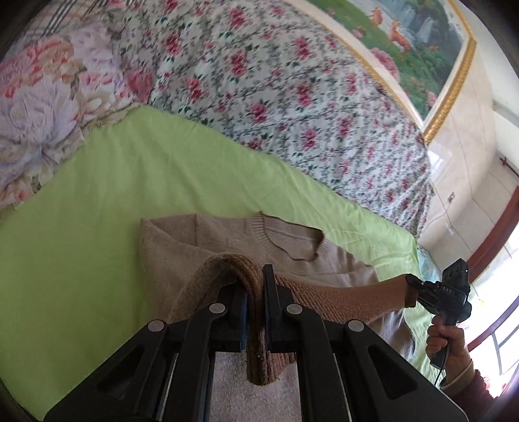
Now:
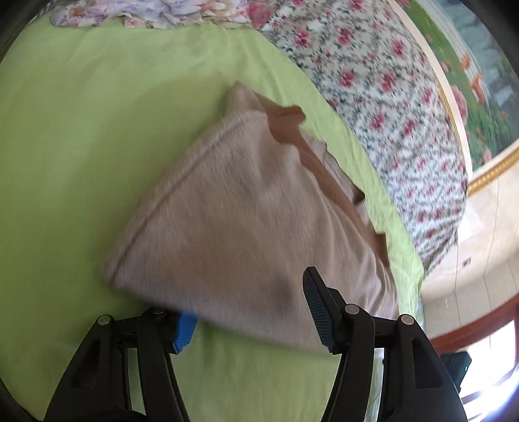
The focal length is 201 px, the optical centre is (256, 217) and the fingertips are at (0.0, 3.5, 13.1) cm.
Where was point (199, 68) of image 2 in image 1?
[101, 224]
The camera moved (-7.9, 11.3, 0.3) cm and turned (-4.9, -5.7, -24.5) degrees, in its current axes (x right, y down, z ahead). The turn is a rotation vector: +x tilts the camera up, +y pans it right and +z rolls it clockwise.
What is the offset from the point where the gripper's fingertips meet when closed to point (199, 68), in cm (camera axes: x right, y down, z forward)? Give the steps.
In image 1: (101, 224)
Lens distortion: too large to triangulate
Depth ≈ 20.4 cm
Right of the camera ≈ -7.5 cm
Down from the camera ≈ -19.7 cm
Offset = (right, down, depth) - fingertips = (-7.5, -19.7, 20.4) - (0.0, 3.5, 13.1) = (-7.5, -23.2, 7.3) cm
Between the fingers? no
